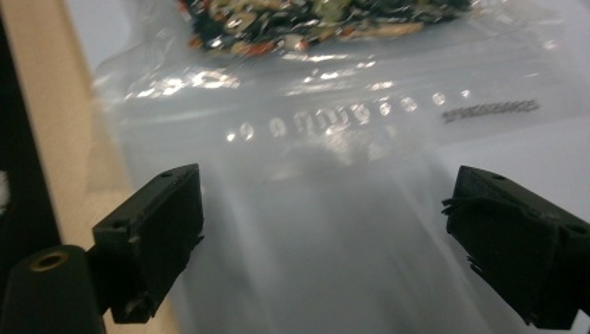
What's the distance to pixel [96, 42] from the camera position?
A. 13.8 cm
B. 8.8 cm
A
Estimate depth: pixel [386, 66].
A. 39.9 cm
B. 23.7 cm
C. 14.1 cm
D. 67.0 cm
C
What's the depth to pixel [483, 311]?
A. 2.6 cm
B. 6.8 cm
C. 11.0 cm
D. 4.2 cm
C
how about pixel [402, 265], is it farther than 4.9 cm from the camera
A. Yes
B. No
A
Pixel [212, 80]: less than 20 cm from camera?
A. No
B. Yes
B
